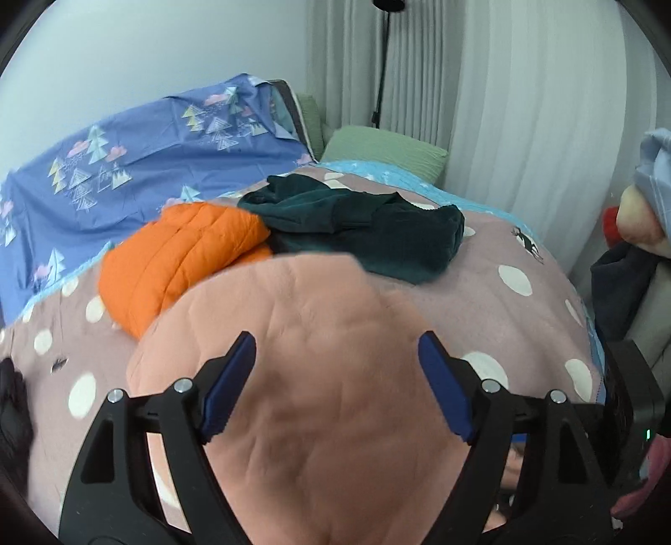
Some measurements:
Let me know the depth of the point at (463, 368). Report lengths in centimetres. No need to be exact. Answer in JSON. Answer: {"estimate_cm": 8}
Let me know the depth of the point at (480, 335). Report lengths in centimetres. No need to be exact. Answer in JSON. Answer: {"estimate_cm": 27}
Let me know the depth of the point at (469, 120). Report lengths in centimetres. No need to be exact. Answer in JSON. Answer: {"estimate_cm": 80}
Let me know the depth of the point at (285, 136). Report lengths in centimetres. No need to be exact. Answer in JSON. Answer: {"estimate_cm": 100}
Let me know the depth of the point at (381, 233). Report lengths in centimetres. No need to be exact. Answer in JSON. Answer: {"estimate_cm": 37}
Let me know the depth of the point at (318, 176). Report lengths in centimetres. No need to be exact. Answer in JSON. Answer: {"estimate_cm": 81}
